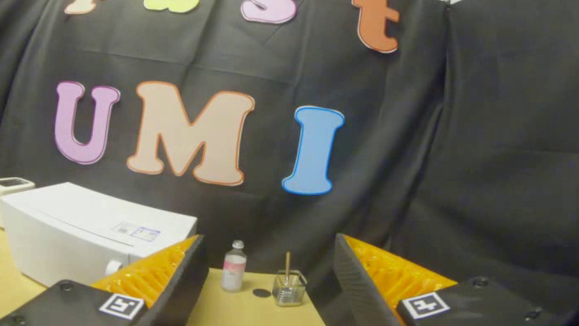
Q1. Depth estimate for the surface at 99,93, please.
A1. Around 23.3 in.

Q2. Give me the depth of the surface at 257,126.
A2. Around 27.4 in.

Q3. What is the distance between the camera and the surface at 144,63?
A3. Around 23.6 in.

Q4. Given 59 in, is the surface at 389,159 nearer the camera than that?
A4. Yes.

Q5. If I'm looking through this camera, how far away is the surface at 334,216?
A5. Around 30.5 in.

Q6. how far away is the surface at 480,62 from the camera in this shot
A6. Around 22.6 in.

Q7. What's the depth of the surface at 195,198 in this frame?
A7. Around 27.7 in.

